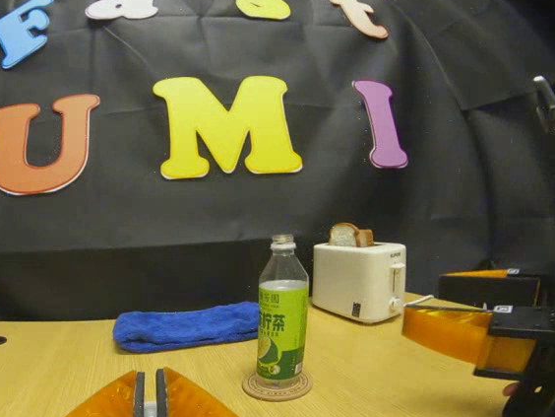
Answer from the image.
Prompt: So how far away from us is the spot at column 333, row 367 in this picture? (Unit: centimeters) No need to be exact. Leave out the unit.
Response: 38

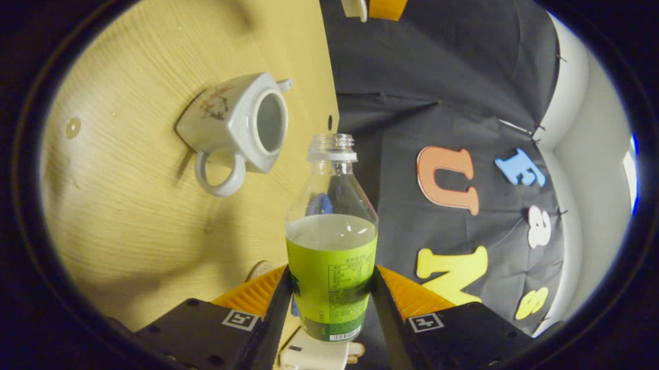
Prompt: So how far away from us is the spot at column 344, row 194 in this picture? (Unit: centimeters) No need to be exact. Leave out the unit.
Response: 11

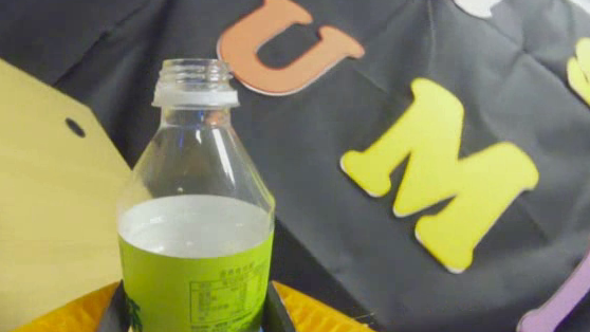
Prompt: So how far away from us is the spot at column 117, row 73 in this picture? (Unit: centimeters) No need to be exact. Leave out the unit.
Response: 81

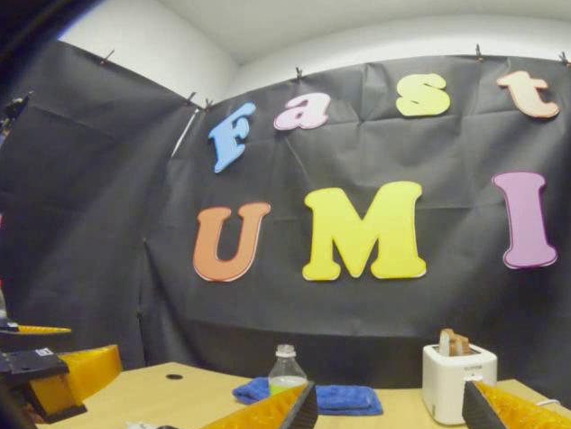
Prompt: So how far away from us is the spot at column 310, row 122 in this picture? (Unit: centimeters) No need to be exact. Leave out the unit.
Response: 114

